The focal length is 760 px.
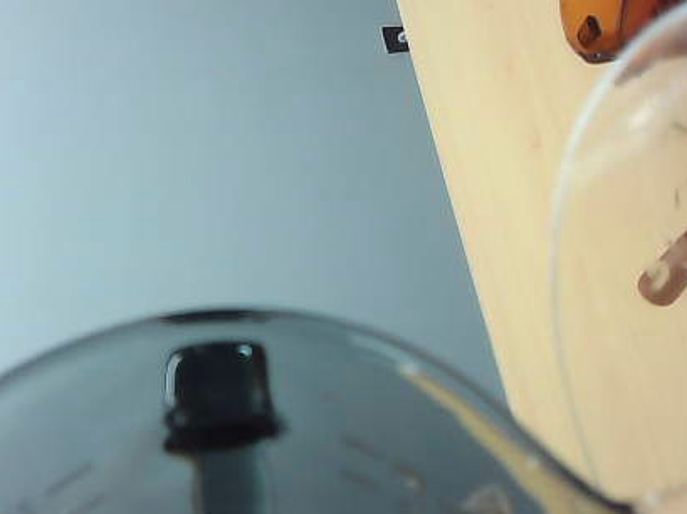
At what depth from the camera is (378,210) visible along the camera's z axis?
196.9 centimetres

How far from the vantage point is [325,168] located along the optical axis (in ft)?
6.520

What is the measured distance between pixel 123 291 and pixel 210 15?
31.74 inches

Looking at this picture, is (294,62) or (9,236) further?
(294,62)

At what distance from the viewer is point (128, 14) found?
1956 mm

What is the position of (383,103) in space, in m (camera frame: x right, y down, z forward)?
(0.112, -0.427, 2.118)

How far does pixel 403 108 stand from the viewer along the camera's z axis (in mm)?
2128

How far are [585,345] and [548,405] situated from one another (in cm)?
9.0

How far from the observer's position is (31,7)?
1.857m

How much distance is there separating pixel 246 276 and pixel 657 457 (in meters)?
1.434

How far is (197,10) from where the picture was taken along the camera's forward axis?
2036 millimetres

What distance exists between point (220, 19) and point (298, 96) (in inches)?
11.60

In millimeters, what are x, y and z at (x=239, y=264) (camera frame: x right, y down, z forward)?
(-250, 18, 1823)

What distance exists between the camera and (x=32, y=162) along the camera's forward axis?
1.759 metres

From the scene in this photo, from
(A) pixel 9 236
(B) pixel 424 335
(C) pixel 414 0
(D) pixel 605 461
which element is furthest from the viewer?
(B) pixel 424 335

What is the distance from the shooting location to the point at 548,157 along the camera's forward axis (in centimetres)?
53.1

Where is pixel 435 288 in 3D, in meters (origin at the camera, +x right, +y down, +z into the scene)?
(0.232, 0.078, 1.911)

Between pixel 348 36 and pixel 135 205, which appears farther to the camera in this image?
pixel 348 36

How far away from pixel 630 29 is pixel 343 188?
166.0 cm

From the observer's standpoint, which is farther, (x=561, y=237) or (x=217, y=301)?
(x=217, y=301)

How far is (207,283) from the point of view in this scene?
1786 millimetres

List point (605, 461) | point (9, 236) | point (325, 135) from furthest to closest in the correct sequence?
1. point (325, 135)
2. point (9, 236)
3. point (605, 461)

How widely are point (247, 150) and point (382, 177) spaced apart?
1.177ft
